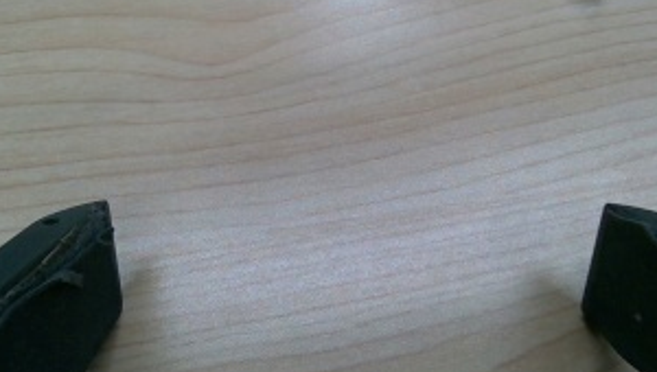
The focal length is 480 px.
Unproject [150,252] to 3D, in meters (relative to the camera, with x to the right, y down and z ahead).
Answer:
(-0.038, 0.014, 0.099)

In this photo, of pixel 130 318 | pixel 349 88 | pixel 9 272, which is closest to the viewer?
pixel 9 272

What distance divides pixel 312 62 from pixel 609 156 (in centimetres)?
7.5

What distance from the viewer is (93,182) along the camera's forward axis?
0.11 metres

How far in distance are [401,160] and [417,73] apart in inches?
1.02

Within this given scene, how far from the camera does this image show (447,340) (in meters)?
0.09

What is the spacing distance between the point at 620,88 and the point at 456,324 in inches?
2.98

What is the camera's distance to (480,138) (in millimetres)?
115

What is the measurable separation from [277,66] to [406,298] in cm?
6.6

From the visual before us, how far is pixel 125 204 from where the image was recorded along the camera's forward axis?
0.341ft

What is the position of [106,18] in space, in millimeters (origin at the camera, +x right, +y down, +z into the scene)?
(-61, -46, 128)

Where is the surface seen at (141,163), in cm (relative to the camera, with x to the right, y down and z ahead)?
(-4.4, -0.5, 10.9)

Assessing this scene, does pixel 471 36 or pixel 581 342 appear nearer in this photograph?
pixel 581 342

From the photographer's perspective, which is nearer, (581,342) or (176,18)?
(581,342)

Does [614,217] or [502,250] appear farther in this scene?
[502,250]

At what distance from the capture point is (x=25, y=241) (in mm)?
68

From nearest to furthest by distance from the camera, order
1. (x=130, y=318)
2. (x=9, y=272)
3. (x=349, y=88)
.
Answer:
1. (x=9, y=272)
2. (x=130, y=318)
3. (x=349, y=88)

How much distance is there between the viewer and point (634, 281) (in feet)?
0.23

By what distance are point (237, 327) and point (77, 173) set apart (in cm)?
5.3

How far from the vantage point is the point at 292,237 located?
102mm

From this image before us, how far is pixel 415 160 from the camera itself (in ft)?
0.37

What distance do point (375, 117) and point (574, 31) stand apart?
0.200 feet

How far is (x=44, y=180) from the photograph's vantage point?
106 mm
